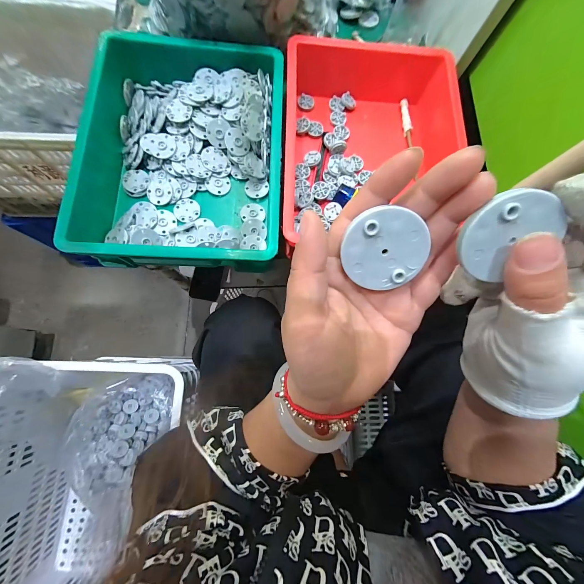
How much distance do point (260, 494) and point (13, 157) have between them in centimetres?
81.3

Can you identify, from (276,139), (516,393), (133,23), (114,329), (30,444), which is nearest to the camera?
(516,393)

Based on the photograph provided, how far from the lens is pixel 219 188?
16.51 inches

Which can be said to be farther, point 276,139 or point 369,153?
point 369,153

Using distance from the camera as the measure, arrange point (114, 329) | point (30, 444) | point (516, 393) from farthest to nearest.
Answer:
point (114, 329) > point (30, 444) > point (516, 393)

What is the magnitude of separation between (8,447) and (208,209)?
0.641 m

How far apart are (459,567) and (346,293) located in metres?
0.204

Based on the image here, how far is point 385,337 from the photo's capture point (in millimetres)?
155

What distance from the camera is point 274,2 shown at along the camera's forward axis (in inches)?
14.59

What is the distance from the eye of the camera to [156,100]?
40.8 centimetres

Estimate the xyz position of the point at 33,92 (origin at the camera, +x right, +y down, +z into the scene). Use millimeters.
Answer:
(-689, -531, 686)

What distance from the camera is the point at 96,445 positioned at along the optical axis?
20.67 inches

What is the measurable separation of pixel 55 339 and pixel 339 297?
4.448ft

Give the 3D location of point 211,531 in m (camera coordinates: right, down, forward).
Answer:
(-0.063, 0.188, 0.202)

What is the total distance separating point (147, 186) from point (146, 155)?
5.2cm

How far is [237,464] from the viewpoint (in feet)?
0.756

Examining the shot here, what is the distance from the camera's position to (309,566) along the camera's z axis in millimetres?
169

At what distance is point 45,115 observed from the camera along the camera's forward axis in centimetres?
73.8

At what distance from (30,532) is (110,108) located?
35.70 inches

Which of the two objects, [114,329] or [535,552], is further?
[114,329]

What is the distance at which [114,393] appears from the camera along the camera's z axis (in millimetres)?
584

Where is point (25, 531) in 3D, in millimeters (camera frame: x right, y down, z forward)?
(-597, 538, 578)

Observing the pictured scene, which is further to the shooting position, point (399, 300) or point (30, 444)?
point (30, 444)
